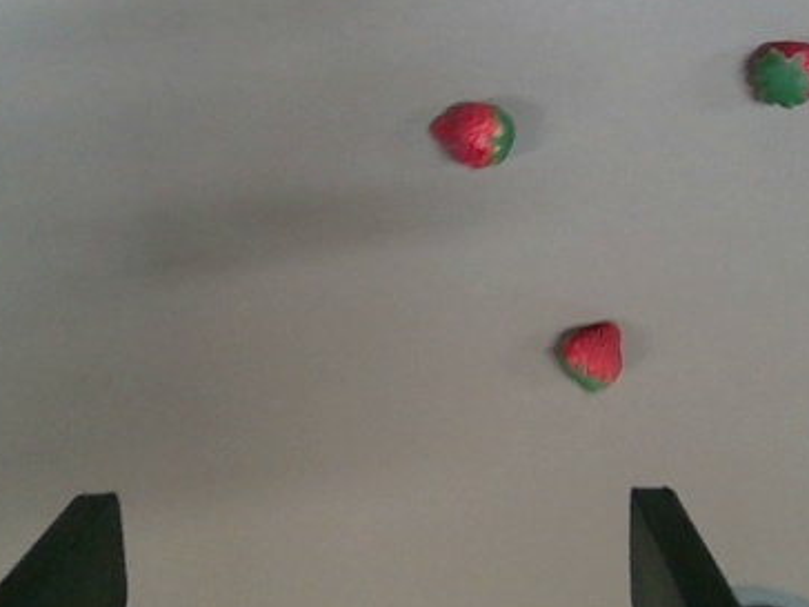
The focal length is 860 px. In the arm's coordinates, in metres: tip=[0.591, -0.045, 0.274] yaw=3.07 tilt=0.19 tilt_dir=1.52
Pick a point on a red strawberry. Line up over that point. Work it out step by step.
Red strawberry: pixel (590, 352)
Where the gripper would land: (404, 142)
Error right in the picture: about 0.094 m
Error up in the picture: about -0.110 m
Picture right, in the arm's axes = (cos(yaw), sin(yaw)) = (cos(3.07), sin(3.07)) = (-0.997, 0.072)
Picture up, in the arm's axes = (-sin(yaw), cos(yaw)) = (-0.072, -0.997)
Move = error right * picture right + error up * picture up = 0.094 * (-0.997, 0.072) + (-0.110) * (-0.072, -0.997) = (-0.086, 0.116) m
Goal = tip + move = (0.591, -0.045) + (-0.086, 0.116) = (0.505, 0.071) m
Distance to move = sqrt((-0.086)^2 + 0.116^2) = 0.144 m
Lined up to begin with (within 0.02 m)? 0.144 >= 0.02, so no
